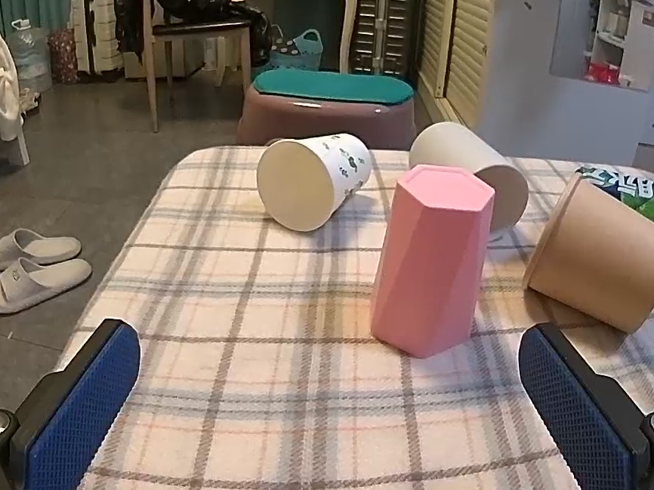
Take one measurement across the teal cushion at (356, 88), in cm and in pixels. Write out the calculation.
True size ≈ 31.0 cm
Opposite edges: (255, 79), (412, 93)
Size in pixels = √((412 − 255)² + (93 − 79)²) = 158 px
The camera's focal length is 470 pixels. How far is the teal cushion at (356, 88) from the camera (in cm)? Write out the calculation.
Depth = focal length × true size / size in pixels = 470 × 31.0 / 158 = 92.2 cm
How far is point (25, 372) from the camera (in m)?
0.75
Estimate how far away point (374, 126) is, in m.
0.81
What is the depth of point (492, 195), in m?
0.23
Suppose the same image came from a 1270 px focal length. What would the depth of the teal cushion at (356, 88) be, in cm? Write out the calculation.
Depth = focal length × true size / size in pixels = 1270 × 31.0 / 158 = 249.2 cm
